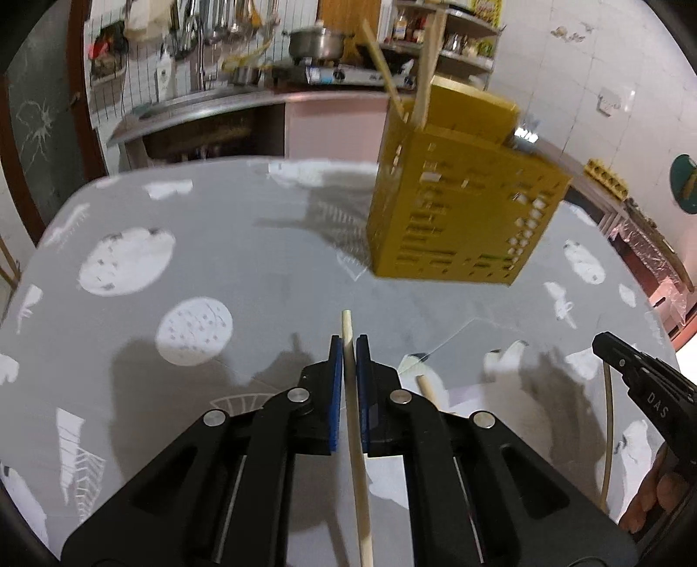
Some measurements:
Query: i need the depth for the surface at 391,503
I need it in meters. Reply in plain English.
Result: The distance from the camera to the surface at 391,503 is 0.111 meters.
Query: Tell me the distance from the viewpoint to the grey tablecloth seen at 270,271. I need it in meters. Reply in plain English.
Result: The depth of the grey tablecloth seen at 270,271 is 0.216 meters.
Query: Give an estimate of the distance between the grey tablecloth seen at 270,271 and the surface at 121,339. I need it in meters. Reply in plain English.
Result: The Euclidean distance from the grey tablecloth seen at 270,271 to the surface at 121,339 measures 0.140 meters.
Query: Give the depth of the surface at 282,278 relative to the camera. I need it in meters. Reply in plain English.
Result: Looking through the camera, the surface at 282,278 is about 0.212 meters away.
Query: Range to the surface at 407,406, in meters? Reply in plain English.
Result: The surface at 407,406 is at a depth of 0.069 meters.
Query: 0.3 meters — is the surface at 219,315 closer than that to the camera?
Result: yes
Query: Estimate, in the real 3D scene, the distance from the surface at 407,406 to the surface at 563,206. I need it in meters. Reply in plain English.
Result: Measured point to point, the surface at 407,406 and the surface at 563,206 are 0.596 meters apart.
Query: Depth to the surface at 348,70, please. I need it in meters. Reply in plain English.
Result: Along the camera's viewing axis, the surface at 348,70 is 0.870 meters out.
